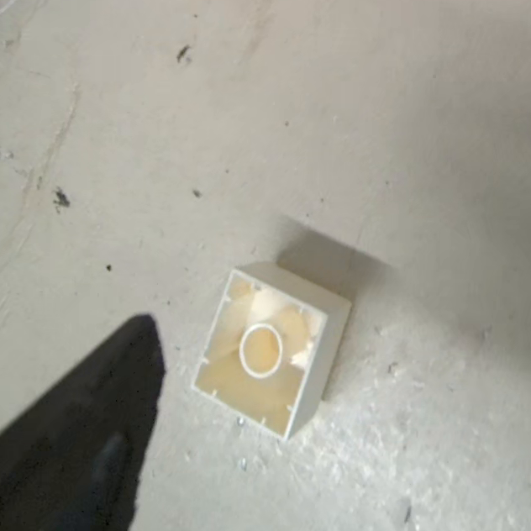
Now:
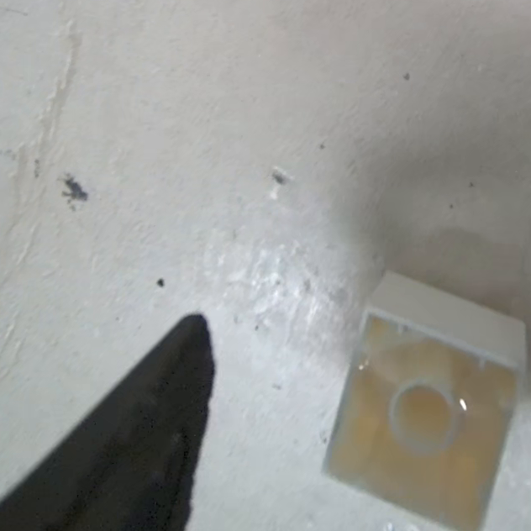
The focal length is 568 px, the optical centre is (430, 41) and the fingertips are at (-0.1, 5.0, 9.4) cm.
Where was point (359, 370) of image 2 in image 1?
[220, 313]
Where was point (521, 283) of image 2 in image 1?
[349, 273]
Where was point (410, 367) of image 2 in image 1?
[256, 314]
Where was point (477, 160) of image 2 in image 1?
[327, 182]
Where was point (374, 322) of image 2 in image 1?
[235, 280]
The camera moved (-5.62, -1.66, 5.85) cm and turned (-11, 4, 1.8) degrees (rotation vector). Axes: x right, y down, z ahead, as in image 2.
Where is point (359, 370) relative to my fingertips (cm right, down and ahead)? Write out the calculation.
Same point in image 1: (220, 313)
Lens distortion: small
Without the rotation = (220, 313) rotated by (11, -4, -1.8) degrees = (197, 201)
Disparity in y = 201 - 370 = -169 px
Pixels from centre = 201 - 41 = 160 px
Depth = (focal length · move down - pixels from centre · move ahead) / disparity = (568 · (-1.66) - 160 · 5.85) / (-169) = (-942.88 - 936) / (-169) = -1878.88 / (-169) = 11.1 cm
Right of the camera ≈ -1.4 cm
Down from the camera ≈ 6.0 cm
Offset = (right, down, depth) - fingertips = (-1.4, 6.0, 11.1) - (-0.1, 5.0, 9.4) = (-1.3, 1.0, 1.7) cm
Between the fingers? maybe
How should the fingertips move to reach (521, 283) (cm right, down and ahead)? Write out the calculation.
Same point in image 1: (349, 273)
Lens distortion: small
Without the rotation = (349, 273) rotated by (11, -4, -1.8) degrees = (319, 158)
Disparity in x = 319 - 521 = -202 px
Pixels from centre = 319 - 430 = -111 px
Depth = (focal length · move right - pixels from centre · move ahead) / disparity = (568 · (-5.62) - (-111) · 5.85) / (-202) = (-3192.16 - (-649.35)) / (-202) = -2542.81 / (-202) = 12.6 cm
Right of the camera ≈ 2.0 cm
Down from the camera ≈ 5.0 cm
Offset = (right, down, depth) - fingertips = (2.0, 5.0, 12.6) - (-0.1, 5.0, 9.4) = (2.1, 0.0, 3.2) cm
Between the fingers? no
